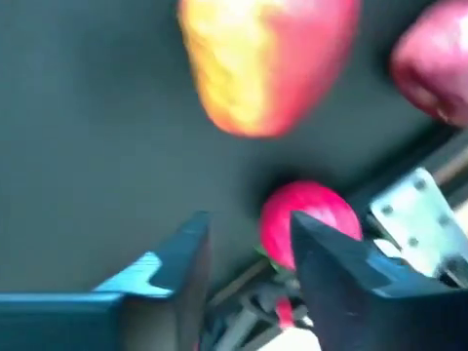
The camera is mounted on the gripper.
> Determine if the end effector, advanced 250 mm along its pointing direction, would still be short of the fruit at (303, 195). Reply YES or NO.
NO
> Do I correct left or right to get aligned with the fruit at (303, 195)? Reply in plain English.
Should be right.
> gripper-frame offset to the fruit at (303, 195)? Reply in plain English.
Shift 41 mm to the right, 35 mm down and 108 mm forward.
